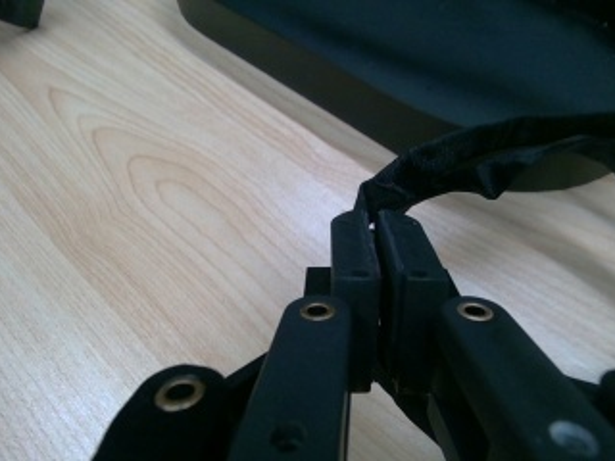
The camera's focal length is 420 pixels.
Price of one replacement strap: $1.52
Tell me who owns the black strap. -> I can't tell from the photo.
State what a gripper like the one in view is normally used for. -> It is used for grasping and holding objects.
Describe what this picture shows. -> A black two-fingered gripper is pinching a soft black strap above a light wood-grain surface, with a large dark object behind it.
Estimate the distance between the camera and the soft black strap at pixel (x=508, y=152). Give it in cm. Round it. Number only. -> 13
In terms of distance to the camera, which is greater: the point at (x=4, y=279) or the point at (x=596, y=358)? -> point at (x=4, y=279)
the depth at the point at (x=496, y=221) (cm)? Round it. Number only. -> 16
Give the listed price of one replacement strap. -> One replacement strap is listed at $1.52.
